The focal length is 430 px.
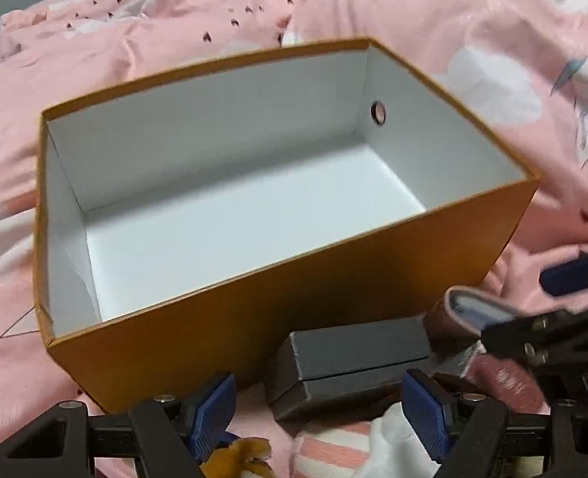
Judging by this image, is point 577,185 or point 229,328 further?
point 577,185

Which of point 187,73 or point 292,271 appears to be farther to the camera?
point 187,73

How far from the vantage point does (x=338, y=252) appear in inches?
8.14

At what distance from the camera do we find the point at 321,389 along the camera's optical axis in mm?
188

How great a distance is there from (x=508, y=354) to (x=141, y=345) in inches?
6.51

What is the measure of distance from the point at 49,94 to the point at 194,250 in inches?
8.73

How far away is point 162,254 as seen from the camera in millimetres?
342

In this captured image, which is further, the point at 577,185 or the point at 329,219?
the point at 329,219

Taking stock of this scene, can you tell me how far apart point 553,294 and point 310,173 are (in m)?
0.264

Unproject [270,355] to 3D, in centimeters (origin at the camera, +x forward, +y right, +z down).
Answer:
(24.9, -1.4, 6.9)

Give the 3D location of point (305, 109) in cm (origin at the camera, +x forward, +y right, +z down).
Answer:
(40.2, 1.0, -12.5)

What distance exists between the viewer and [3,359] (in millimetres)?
213

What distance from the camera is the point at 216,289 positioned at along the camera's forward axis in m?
0.184

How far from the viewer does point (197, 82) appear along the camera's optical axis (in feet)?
1.087

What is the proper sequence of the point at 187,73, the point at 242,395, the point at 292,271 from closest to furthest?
the point at 292,271 → the point at 242,395 → the point at 187,73

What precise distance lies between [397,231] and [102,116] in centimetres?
24.7

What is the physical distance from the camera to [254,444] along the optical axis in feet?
0.614

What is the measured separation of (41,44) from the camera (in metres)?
0.692

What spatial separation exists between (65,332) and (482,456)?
200 mm

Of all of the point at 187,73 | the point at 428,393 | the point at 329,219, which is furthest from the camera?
the point at 329,219

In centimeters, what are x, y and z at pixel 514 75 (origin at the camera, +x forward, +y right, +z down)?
(33.1, 19.5, -15.2)

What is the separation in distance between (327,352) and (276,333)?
45 millimetres

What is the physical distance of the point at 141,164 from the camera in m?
0.364
